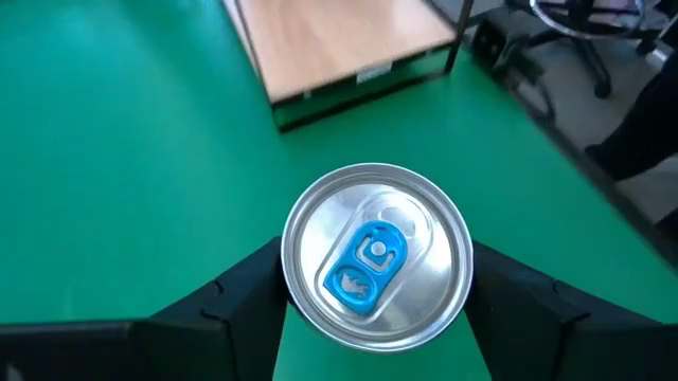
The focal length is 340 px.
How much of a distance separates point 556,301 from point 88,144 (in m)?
0.431

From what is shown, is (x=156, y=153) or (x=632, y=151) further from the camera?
(x=632, y=151)

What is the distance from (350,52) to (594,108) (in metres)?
1.480

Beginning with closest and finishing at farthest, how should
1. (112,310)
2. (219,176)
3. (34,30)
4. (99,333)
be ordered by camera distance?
(99,333)
(112,310)
(219,176)
(34,30)

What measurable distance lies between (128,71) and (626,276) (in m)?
0.547

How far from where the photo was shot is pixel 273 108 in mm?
322

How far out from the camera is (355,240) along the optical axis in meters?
0.095

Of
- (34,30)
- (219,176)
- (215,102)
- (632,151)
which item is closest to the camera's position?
(219,176)

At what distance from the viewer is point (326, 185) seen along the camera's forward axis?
0.101 metres

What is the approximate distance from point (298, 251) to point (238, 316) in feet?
0.106

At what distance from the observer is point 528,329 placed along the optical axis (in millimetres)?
71

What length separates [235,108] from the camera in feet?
1.234

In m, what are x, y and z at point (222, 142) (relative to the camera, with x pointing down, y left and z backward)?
(-0.055, 0.122, -0.353)

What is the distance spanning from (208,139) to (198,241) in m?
0.115

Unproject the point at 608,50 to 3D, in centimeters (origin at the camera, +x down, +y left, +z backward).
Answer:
(-66.8, -122.5, -155.9)

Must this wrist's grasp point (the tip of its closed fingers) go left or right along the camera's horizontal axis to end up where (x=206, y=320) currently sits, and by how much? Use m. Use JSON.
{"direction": "left", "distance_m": 0.033}

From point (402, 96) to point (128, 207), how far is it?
293 mm

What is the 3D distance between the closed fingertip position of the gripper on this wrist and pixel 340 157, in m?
0.234

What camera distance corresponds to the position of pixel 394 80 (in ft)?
1.176

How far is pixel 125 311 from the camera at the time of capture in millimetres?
268

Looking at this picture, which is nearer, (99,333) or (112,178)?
(99,333)

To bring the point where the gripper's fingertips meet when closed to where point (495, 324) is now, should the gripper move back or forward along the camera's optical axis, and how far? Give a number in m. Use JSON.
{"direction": "back", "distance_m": 0.027}

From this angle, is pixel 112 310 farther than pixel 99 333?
Yes

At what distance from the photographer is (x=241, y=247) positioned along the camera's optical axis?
0.293 m

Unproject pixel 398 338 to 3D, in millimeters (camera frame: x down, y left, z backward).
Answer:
(36, -14, -87)

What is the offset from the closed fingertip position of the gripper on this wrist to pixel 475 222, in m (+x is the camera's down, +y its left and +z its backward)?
(0.005, -0.105, -0.186)

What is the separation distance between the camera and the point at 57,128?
370mm
